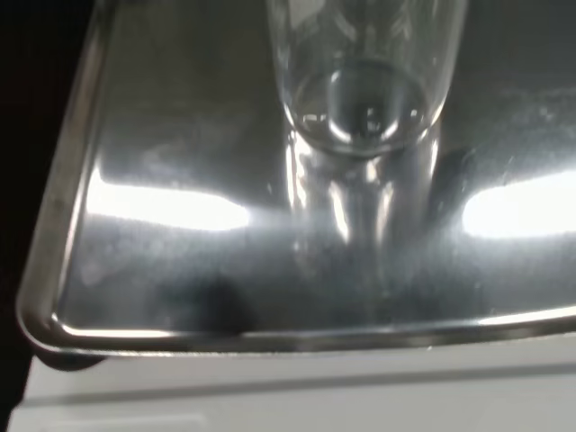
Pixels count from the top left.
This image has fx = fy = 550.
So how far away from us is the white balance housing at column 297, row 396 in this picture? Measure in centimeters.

13.9 cm

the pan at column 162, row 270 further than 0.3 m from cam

no

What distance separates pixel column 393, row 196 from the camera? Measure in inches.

5.9 in

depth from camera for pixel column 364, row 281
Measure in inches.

5.4 in

